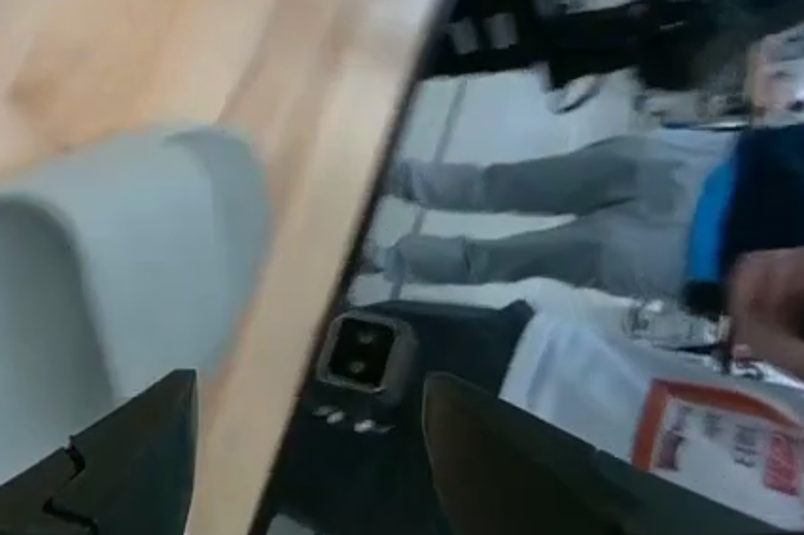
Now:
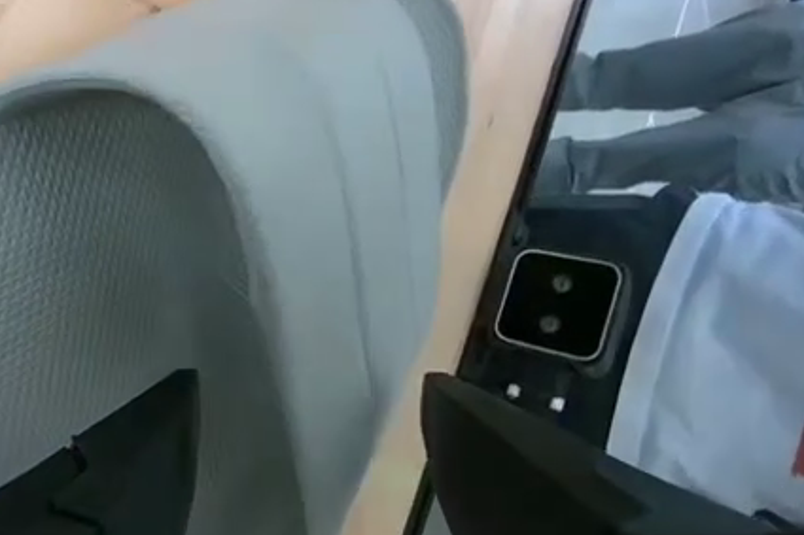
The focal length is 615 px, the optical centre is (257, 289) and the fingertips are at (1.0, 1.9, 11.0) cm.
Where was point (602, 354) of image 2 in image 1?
[388, 388]
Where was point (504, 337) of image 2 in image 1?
[331, 375]
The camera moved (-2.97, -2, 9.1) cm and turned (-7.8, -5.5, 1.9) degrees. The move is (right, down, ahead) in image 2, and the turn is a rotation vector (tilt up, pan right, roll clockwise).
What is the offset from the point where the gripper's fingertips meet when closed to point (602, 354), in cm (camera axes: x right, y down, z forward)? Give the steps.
In image 1: (388, 388)
Lens distortion: small
Corrected for the turn = (388, 388) rotated by (7.8, 5.5, -1.9) degrees = (451, 299)
Shift in x = 451 − 602 = -151 px
Pixels from centre = 451 − 257 = 194 px
Depth = (focal length × move right − pixels from centre × move ahead) ÷ shift = (615 × (-2.97) − 194 × 9.1) ÷ (-151) = (-1826.55 − 1765.4) ÷ (-151) = -3591.95 ÷ (-151) = 23.8 cm
Right of the camera ≈ 13.5 cm
Down from the camera ≈ 2.6 cm
From the fingertips = (right, down, depth) − fingertips = (13.5, 2.6, 23.8) − (1.0, 1.9, 11.0) = (12.5, 0.7, 12.8) cm
Would closing now pinch that exact spot? no
